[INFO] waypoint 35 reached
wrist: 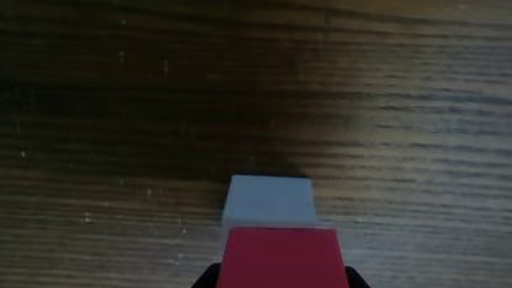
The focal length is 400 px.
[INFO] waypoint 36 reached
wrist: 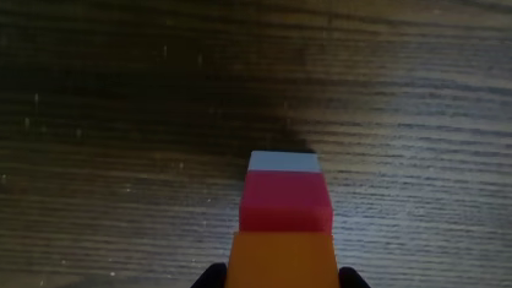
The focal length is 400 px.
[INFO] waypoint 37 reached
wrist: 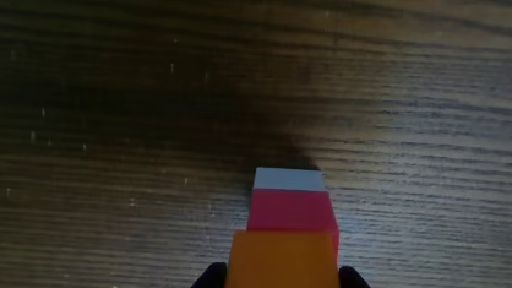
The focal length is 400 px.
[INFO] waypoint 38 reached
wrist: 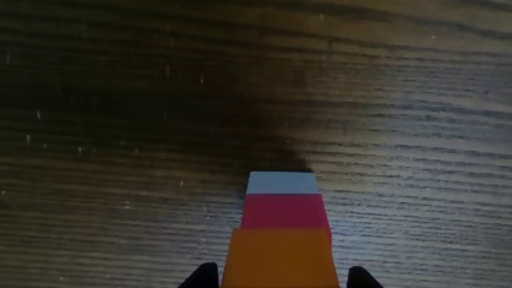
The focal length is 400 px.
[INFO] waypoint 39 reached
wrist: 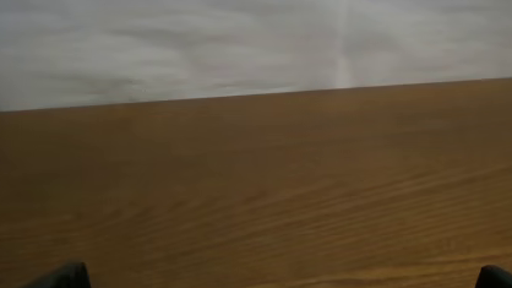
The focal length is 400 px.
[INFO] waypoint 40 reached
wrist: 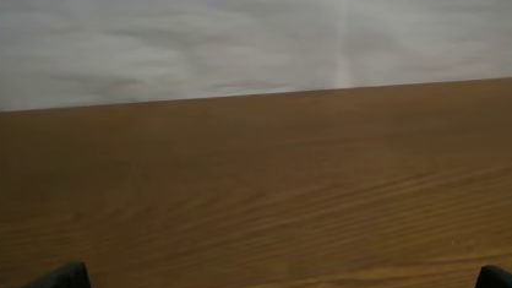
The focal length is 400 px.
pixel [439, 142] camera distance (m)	0.513
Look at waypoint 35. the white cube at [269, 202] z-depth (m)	0.111
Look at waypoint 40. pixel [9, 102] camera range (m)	0.604
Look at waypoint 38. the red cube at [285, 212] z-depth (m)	0.119
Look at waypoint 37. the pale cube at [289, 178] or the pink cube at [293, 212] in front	pink cube
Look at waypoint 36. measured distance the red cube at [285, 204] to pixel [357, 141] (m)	0.057
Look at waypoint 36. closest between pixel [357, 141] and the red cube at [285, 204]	red cube at [285, 204]
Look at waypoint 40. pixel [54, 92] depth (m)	0.607
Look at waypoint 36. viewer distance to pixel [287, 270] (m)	0.085
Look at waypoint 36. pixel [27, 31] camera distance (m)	0.151
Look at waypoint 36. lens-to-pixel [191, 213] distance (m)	0.167
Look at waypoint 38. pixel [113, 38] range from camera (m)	0.149
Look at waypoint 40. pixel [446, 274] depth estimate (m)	0.320
